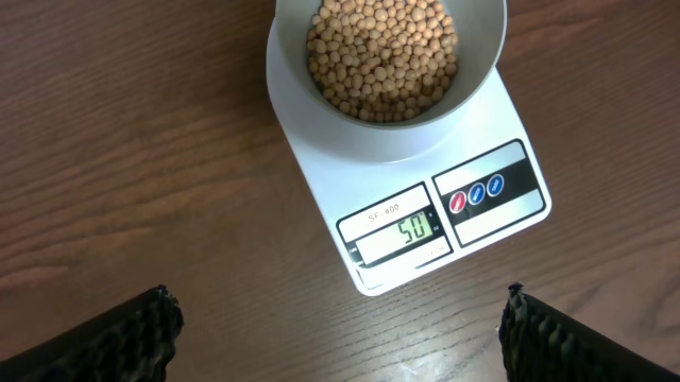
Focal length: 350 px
Length of the straight line joining the spot at pixel (175,94) and the spot at pixel (356,220)? Measure in centimeters. Round it.
17 cm
Say how far the spot at pixel (37,63) is from the spot at pixel (607,138). Measure in centimeters. Round it.
44 cm
Distance of the spot at pixel (98,274) from the lens? Measure in centimeters. Round it.
26 cm
